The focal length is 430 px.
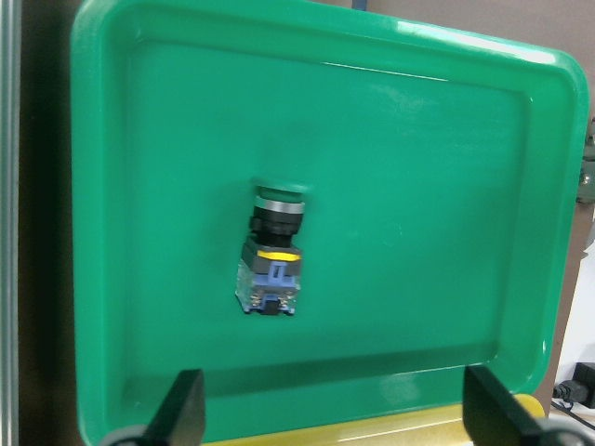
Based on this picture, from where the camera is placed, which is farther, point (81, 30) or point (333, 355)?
point (333, 355)

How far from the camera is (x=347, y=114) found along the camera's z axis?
0.879ft

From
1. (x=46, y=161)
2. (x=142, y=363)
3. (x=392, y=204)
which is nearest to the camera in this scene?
(x=46, y=161)

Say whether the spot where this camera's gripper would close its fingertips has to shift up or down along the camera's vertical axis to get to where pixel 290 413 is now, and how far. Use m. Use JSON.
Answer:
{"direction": "down", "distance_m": 0.065}

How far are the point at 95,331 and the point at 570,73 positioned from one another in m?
0.32

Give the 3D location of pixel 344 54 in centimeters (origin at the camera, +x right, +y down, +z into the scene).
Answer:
(2.4, -9.6, 24.7)

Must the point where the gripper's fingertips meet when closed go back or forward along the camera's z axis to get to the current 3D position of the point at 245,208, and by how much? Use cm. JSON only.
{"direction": "forward", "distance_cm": 9.9}

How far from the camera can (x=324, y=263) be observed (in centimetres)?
28.1

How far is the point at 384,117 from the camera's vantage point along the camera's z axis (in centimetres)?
27.6

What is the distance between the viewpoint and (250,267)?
0.24m

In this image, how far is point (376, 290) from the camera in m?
0.30

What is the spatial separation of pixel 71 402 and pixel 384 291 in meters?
0.21

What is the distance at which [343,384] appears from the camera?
30.2 cm

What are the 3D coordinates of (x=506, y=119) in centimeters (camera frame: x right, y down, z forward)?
(14.6, -7.2, 30.8)

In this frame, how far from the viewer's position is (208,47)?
0.23 metres

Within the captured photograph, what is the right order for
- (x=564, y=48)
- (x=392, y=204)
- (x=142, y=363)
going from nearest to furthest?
(x=142, y=363)
(x=392, y=204)
(x=564, y=48)

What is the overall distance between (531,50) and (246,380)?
27.6cm

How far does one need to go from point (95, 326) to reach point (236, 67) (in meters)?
0.16

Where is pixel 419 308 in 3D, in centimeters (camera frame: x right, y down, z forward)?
(8.5, 6.4, 31.3)

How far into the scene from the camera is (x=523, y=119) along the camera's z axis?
31.2cm

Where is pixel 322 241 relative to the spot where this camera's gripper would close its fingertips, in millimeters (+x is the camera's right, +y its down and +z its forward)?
(2, -46, 118)

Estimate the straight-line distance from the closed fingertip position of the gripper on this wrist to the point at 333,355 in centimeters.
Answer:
14.1

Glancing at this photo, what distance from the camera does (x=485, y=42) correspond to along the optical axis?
0.839 ft

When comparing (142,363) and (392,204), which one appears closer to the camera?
(142,363)

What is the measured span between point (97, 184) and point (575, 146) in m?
0.30

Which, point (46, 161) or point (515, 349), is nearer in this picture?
point (46, 161)

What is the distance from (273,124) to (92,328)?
5.84 inches
